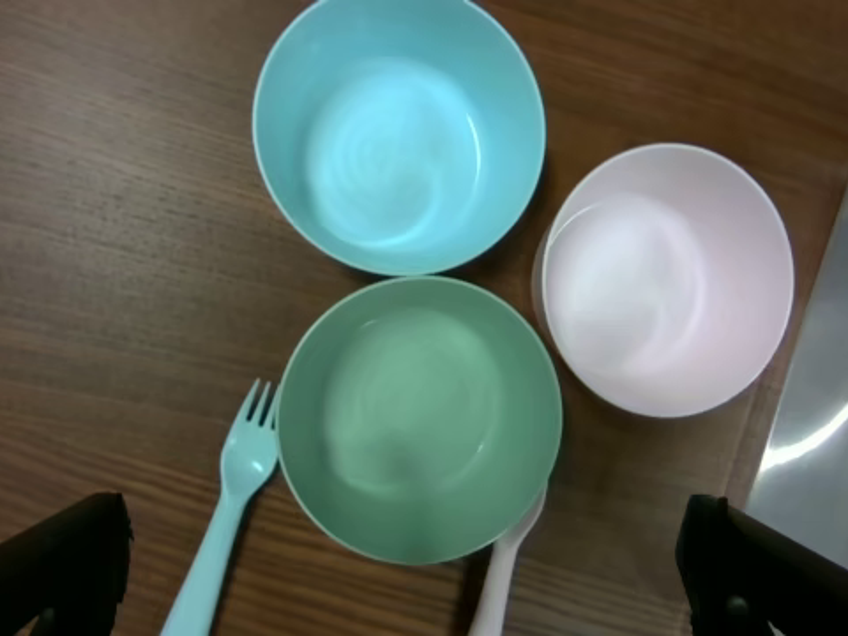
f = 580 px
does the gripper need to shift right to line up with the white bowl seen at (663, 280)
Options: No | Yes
Yes

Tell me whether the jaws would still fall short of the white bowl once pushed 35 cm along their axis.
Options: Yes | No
No

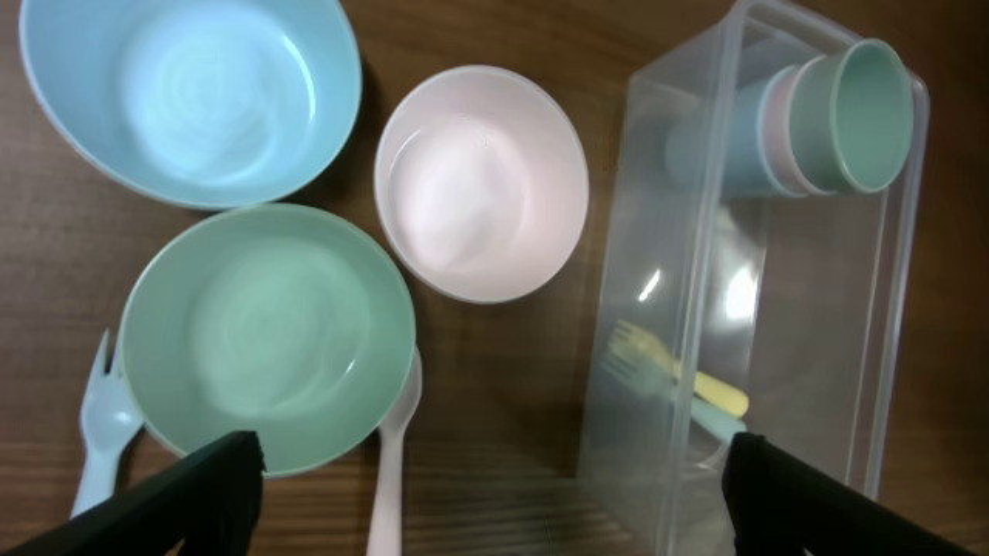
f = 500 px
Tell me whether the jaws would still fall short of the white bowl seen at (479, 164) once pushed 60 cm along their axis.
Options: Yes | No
No

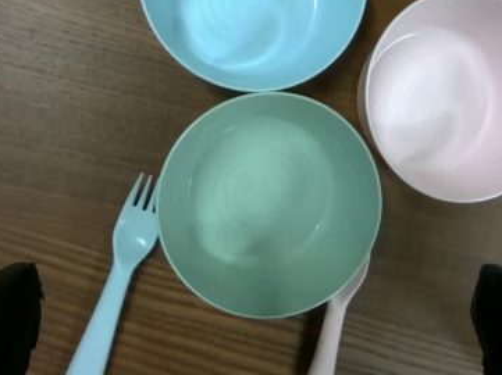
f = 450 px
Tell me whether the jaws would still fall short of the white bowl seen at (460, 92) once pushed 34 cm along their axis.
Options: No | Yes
No

